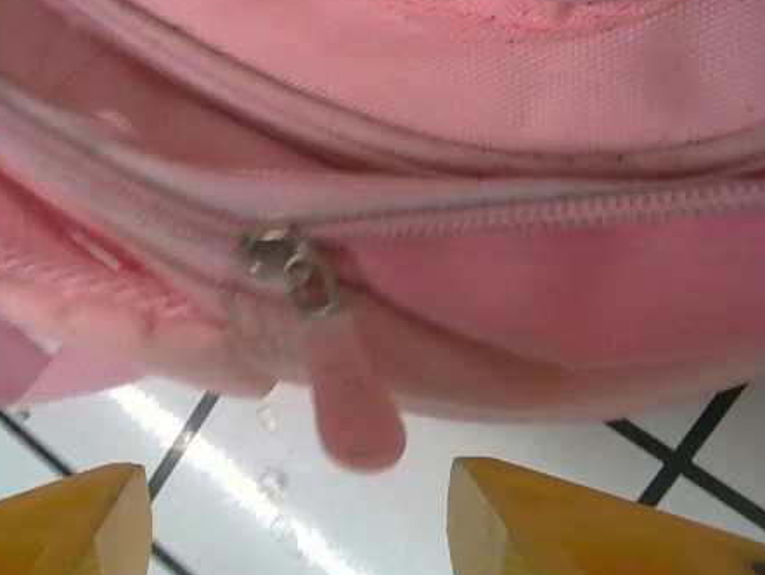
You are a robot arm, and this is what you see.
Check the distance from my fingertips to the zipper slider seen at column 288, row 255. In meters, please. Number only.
0.033
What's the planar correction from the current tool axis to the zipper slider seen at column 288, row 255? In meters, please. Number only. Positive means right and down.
[-0.001, -0.027]
